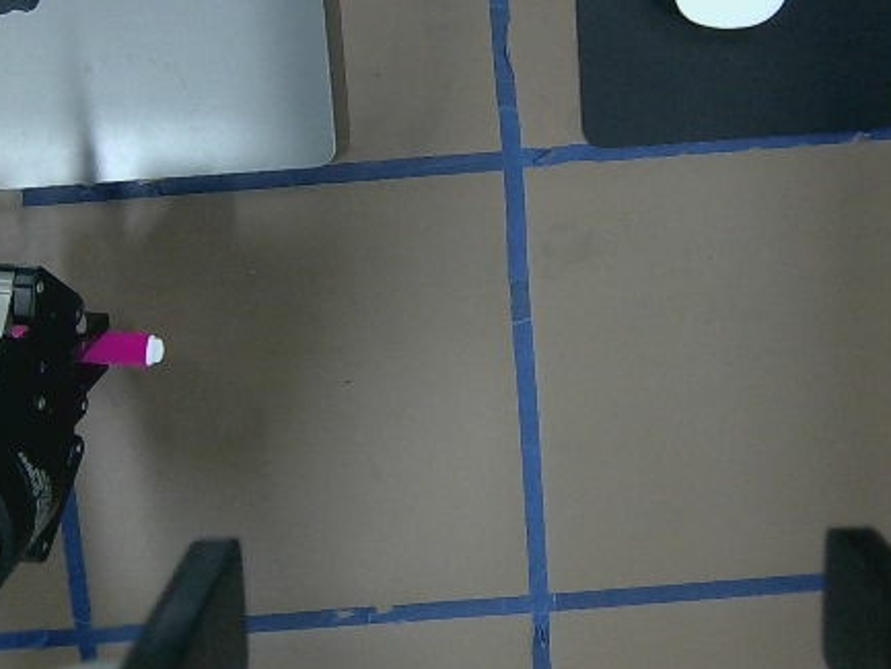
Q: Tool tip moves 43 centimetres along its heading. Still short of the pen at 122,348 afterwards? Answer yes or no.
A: No.
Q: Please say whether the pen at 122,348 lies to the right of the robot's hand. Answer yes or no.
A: No.
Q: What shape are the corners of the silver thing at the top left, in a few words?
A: smoothly rounded
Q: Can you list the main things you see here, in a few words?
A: silver panel, black mat, white rounded object, pink stick, black robot parts, blue tape
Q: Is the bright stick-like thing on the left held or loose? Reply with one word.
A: Held
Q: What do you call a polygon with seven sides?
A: a heptagon
